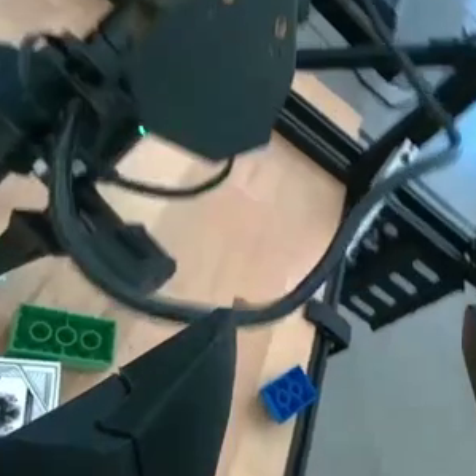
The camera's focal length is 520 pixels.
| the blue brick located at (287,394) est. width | 3 cm. |
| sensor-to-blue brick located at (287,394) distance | 42 cm. |
